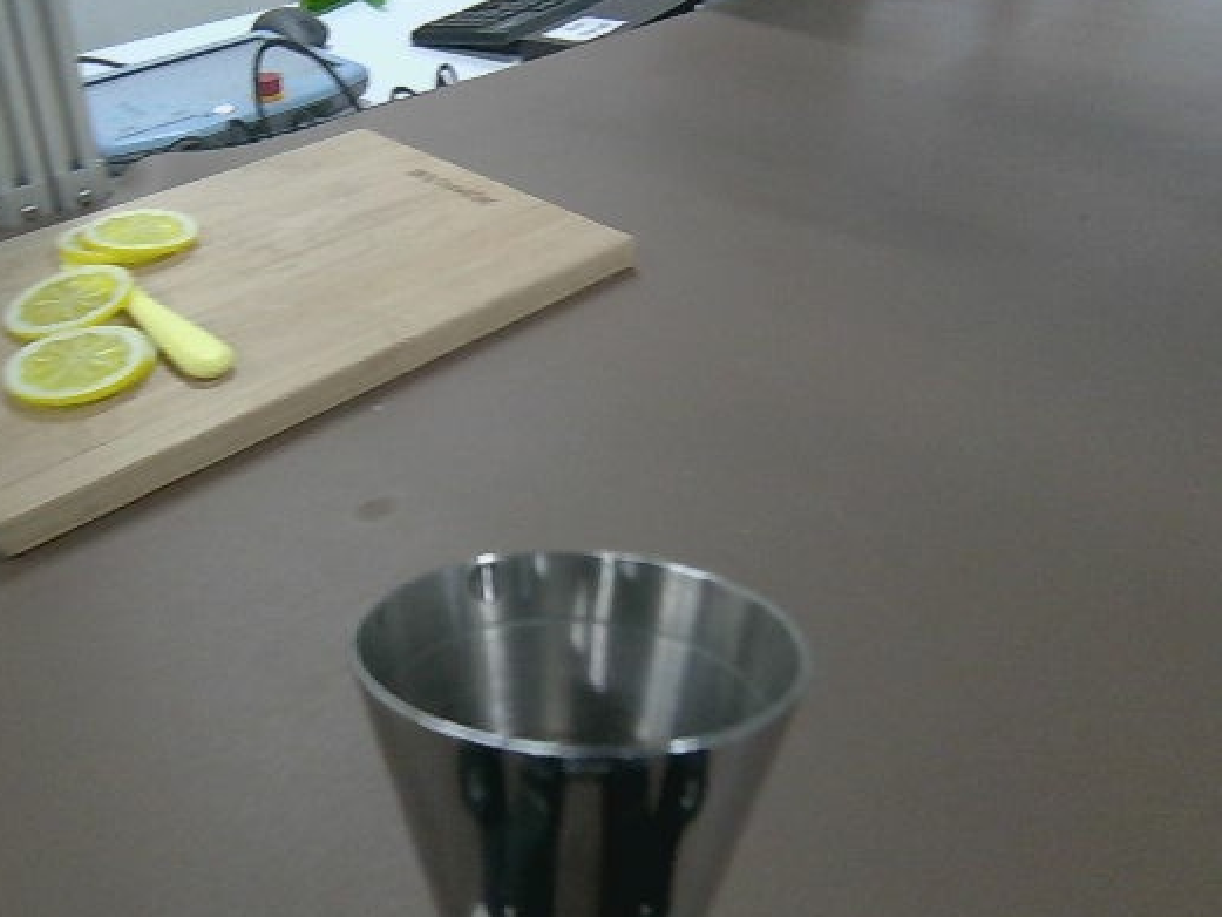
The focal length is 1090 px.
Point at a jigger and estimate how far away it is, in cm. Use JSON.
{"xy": [578, 711], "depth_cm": 13.9}
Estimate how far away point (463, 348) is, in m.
0.505
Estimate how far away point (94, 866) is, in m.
0.289
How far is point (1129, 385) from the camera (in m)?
0.458
